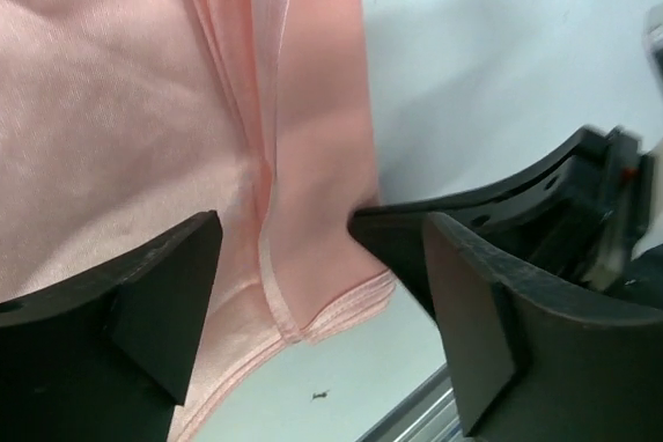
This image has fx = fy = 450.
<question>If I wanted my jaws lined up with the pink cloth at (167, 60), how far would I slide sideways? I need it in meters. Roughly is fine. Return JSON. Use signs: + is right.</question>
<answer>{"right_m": -0.05}</answer>
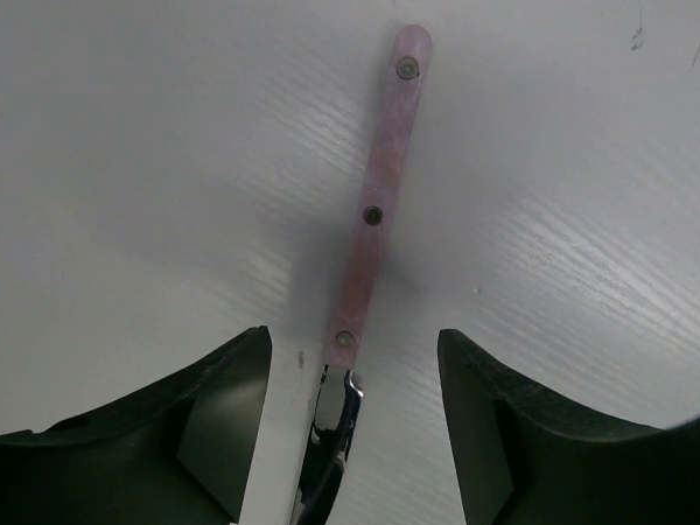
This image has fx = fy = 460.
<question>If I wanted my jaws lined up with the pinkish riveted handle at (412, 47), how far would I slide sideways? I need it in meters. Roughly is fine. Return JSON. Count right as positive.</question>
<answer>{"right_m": 0.02}</answer>
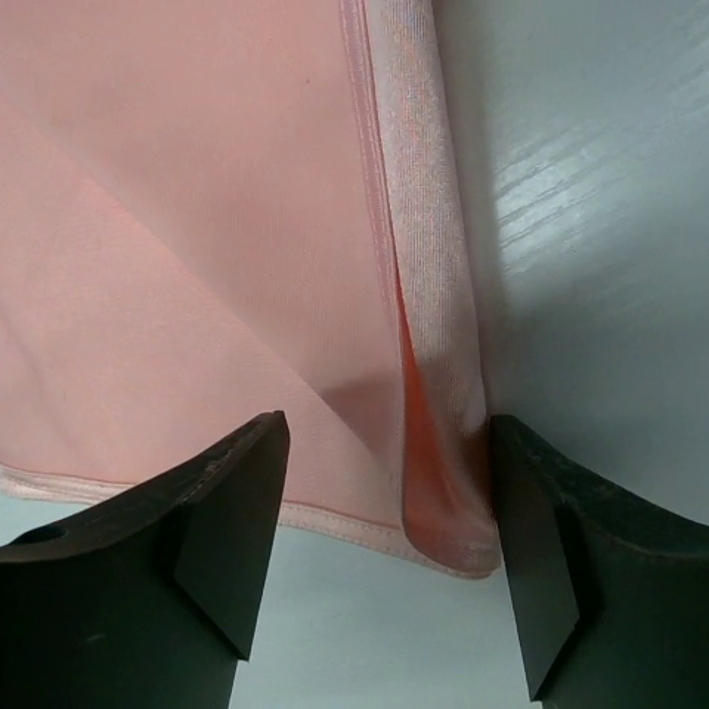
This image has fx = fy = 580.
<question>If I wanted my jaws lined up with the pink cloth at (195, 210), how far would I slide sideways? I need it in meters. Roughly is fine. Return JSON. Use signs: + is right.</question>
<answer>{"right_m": -0.06}</answer>
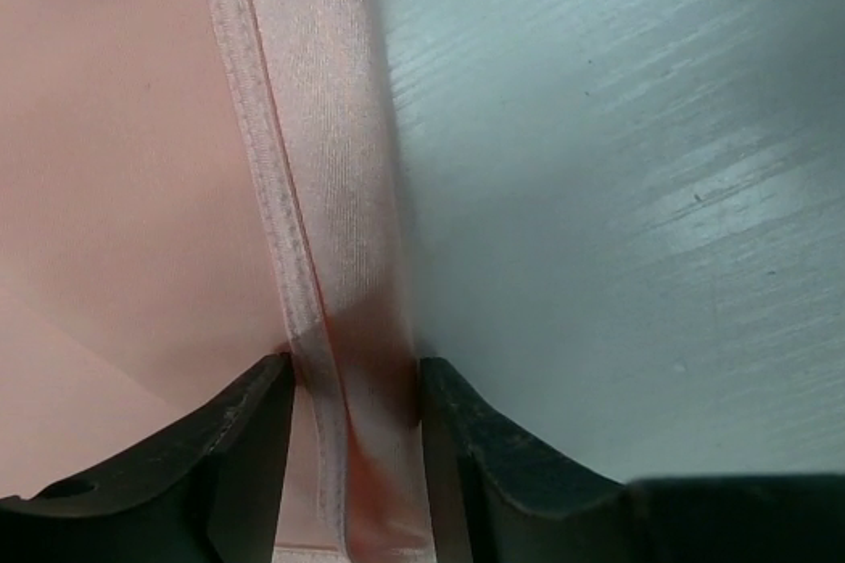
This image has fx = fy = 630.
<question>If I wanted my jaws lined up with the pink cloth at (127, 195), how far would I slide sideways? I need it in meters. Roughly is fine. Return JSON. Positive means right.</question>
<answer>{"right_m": -0.05}</answer>
